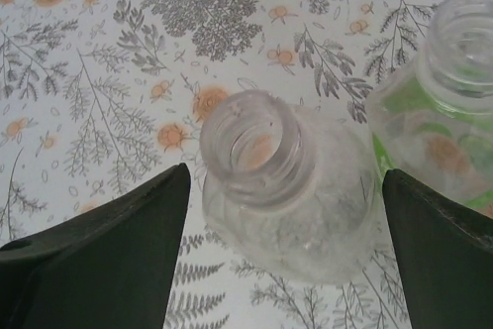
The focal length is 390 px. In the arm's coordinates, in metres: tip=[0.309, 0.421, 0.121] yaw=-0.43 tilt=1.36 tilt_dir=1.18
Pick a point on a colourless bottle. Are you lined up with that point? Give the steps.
Colourless bottle: at (289, 178)
Where the gripper would land if lowered vertically: (286, 177)
Gap right in the image ~ 0.008 m
Gap up in the image ~ -0.015 m
Image right, in the arm's axes = (cos(yaw), sin(yaw)) = (cos(-0.43), sin(-0.43)) = (0.909, -0.417)
Image up, in the arm's axes = (-sin(yaw), cos(yaw)) = (0.417, 0.909)
Move = gap right * image right + gap up * image up = 0.008 * (0.909, -0.417) + (-0.015) * (0.417, 0.909) = (0.001, -0.017) m
Target = tip + move = (0.309, 0.421) + (0.001, -0.017) = (0.310, 0.404) m
Distance to move = sqrt(0.001**2 + (-0.017)**2) = 0.017 m
Lined up (within 0.02 m)? 0.017 < 0.02, so yes
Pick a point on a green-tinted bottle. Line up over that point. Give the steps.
Green-tinted bottle: at (462, 109)
Where the gripper would land if lowered vertically: (286, 177)
Gap right in the image ~ 0.059 m
Gap up in the image ~ 0.007 m
Image right, in the arm's axes = (cos(yaw), sin(yaw)) = (cos(-0.43), sin(-0.43)) = (0.909, -0.417)
Image up, in the arm's axes = (-sin(yaw), cos(yaw)) = (0.417, 0.909)
Move = gap right * image right + gap up * image up = 0.059 * (0.909, -0.417) + 0.007 * (0.417, 0.909) = (0.057, -0.018) m
Target = tip + move = (0.309, 0.421) + (0.057, -0.018) = (0.366, 0.403) m
Distance to move = sqrt(0.057**2 + (-0.018)**2) = 0.060 m
Lined up before the move (within 0.02 m)? 0.060 >= 0.02, so no
